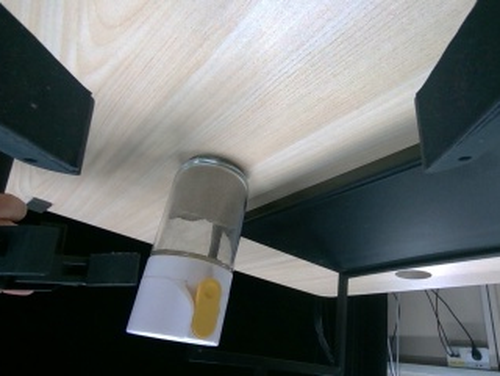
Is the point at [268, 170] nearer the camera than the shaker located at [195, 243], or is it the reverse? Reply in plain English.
That would be the shaker located at [195, 243].

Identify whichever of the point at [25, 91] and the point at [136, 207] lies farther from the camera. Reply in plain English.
The point at [136, 207] lies farther out.

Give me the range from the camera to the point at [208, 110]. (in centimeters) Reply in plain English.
Approximately 22.0 centimetres.

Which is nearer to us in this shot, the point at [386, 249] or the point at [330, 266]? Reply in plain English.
The point at [386, 249] is nearer the lens.

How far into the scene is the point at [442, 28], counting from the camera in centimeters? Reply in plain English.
The depth is 14.1 centimetres.

